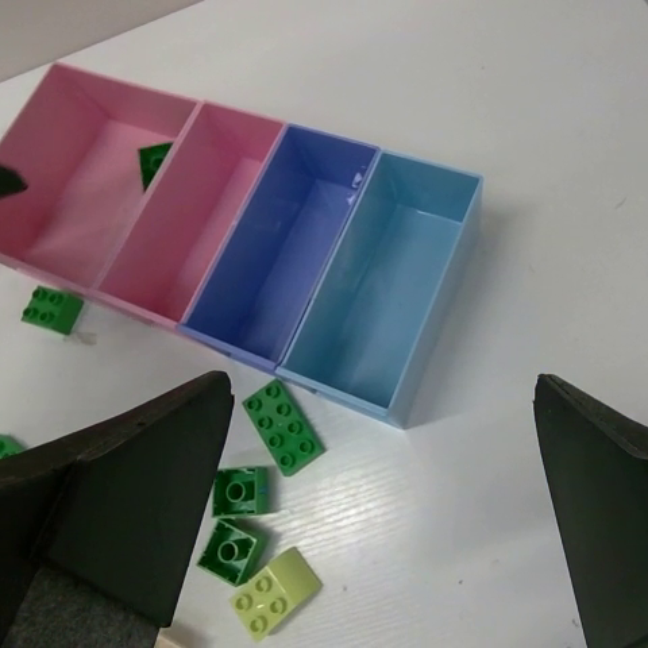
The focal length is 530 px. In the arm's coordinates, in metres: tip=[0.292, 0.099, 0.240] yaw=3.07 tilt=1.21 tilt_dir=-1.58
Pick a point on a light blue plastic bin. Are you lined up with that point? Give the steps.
Light blue plastic bin: at (382, 270)
Going straight down, the gripper lands at: (452, 455)
Offset right in the image ~ -0.049 m
Offset up in the image ~ 0.138 m
Image right, in the arm's axes = (cos(yaw), sin(yaw)) = (cos(3.07), sin(3.07)) = (-0.997, 0.072)
Image up, in the arm's axes = (-sin(yaw), cos(yaw)) = (-0.072, -0.997)
Move = offset right * image right + offset up * image up = -0.049 * (-0.997, 0.072) + 0.138 * (-0.072, -0.997) = (0.039, -0.141) m
Target = tip + move = (0.292, 0.099) + (0.039, -0.141) = (0.331, -0.042) m
Length of the move = sqrt(0.039**2 + (-0.141)**2) = 0.146 m
Lined up (within 0.02 m)? 0.146 >= 0.02, so no
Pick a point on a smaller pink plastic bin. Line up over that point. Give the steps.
Smaller pink plastic bin: at (186, 203)
Going straight down, the gripper lands at: (452, 455)
Offset right in the image ~ -0.197 m
Offset up in the image ~ 0.188 m
Image right, in the arm's axes = (cos(yaw), sin(yaw)) = (cos(3.07), sin(3.07)) = (-0.997, 0.072)
Image up, in the arm's axes = (-sin(yaw), cos(yaw)) = (-0.072, -0.997)
Move = offset right * image right + offset up * image up = -0.197 * (-0.997, 0.072) + 0.188 * (-0.072, -0.997) = (0.183, -0.202) m
Target = tip + move = (0.292, 0.099) + (0.183, -0.202) = (0.475, -0.103) m
Length of the move = sqrt(0.183**2 + (-0.202)**2) = 0.273 m
Lined up before moving (within 0.02 m)? 0.273 >= 0.02, so no
